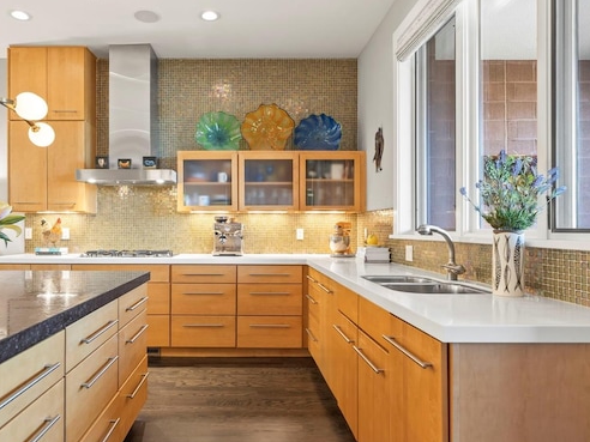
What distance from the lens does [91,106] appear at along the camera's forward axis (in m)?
4.18

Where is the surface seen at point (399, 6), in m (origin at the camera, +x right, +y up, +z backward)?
(0.73, 1.50, -3.16)

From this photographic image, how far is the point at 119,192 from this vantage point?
4296 millimetres

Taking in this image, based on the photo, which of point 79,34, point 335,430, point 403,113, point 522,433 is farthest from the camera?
point 79,34

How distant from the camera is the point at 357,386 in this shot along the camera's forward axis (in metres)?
2.05

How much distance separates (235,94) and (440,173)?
7.57 ft

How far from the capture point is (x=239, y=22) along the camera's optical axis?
359 cm

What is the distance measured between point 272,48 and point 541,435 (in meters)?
3.77

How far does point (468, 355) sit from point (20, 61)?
14.6 feet

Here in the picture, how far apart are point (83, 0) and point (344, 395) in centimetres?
321

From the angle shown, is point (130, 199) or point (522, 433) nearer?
point (522, 433)

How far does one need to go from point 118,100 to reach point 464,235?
3.24m

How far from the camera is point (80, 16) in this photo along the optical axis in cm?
347

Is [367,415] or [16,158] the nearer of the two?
[367,415]

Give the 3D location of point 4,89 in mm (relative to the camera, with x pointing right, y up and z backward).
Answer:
(-2832, 1282, -4320)

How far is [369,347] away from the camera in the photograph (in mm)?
1845

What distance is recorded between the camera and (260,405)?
2793 millimetres

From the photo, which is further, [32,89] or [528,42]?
[32,89]

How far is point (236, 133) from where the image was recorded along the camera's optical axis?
4.20 metres

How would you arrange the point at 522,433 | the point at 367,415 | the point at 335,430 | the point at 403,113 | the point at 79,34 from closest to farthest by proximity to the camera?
the point at 522,433 < the point at 367,415 < the point at 335,430 < the point at 403,113 < the point at 79,34

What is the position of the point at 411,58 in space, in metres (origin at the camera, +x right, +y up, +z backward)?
(0.82, 1.15, -3.18)

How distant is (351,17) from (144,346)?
2843 mm

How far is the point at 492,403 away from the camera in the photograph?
3.78 feet
